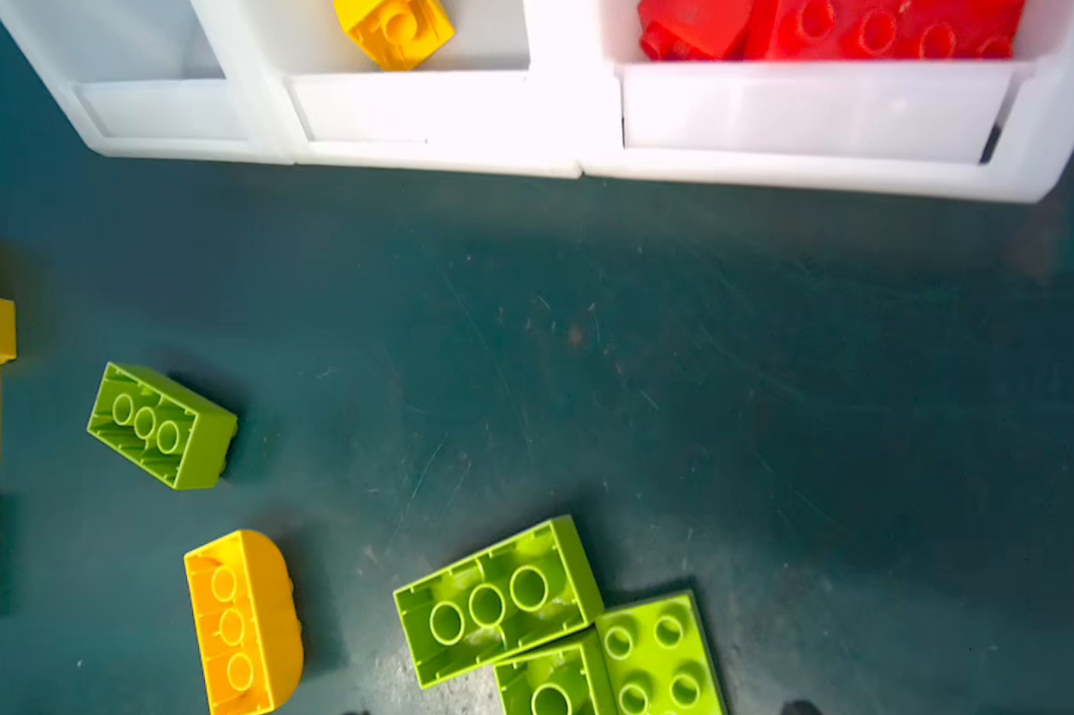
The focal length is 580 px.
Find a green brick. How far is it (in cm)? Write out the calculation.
Location: (152, 421)
Edges: (139, 465), (182, 386)
Apparent span = √((182 - 139)² + (465 - 386)²) = 90 px
Real span ≈ 3.9 cm
Distance = focal length × real span / apparent span = 580 × 3.9 / 90 = 25.1 cm
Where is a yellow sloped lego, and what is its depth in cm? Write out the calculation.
Location: (249, 639)
Edges: (197, 634), (297, 617)
Apparent span = √((297 - 197)² + (634 - 617)²) = 101 px
Real span ≈ 4.0 cm
Distance = focal length × real span / apparent span = 580 × 4.0 / 101 = 23.0 cm
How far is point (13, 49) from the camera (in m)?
0.353
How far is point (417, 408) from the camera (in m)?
0.228
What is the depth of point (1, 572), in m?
0.315
